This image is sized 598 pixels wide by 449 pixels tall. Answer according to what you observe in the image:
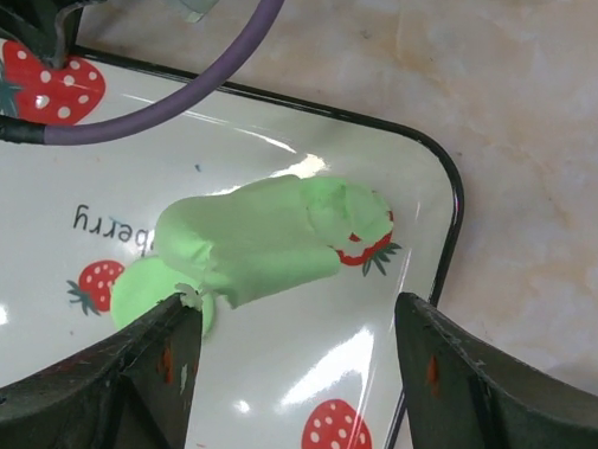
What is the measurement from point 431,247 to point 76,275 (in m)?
0.23

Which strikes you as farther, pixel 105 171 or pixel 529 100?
pixel 105 171

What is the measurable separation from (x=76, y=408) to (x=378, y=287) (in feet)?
0.80

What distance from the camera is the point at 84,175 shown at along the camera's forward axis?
1.072 feet

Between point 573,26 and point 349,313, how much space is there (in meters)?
0.20

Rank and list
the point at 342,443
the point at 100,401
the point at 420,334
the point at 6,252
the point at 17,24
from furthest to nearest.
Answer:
the point at 6,252, the point at 342,443, the point at 17,24, the point at 420,334, the point at 100,401

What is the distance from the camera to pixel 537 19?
280 mm

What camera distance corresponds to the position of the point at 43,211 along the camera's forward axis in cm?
33.3

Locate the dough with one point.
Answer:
(268, 242)

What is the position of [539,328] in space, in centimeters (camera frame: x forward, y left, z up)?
(29.2, -13.9, -6.0)

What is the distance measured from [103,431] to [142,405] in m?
0.02

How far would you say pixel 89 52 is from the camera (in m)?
0.32

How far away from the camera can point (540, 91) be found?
0.28 m

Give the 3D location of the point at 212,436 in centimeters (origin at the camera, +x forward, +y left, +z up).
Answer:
(32.5, 5.5, -13.5)

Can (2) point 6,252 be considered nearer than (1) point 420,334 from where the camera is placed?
No

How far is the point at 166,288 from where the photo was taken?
1.039ft

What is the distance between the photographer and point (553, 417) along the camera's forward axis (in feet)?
0.21

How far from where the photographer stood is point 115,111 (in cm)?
32.0
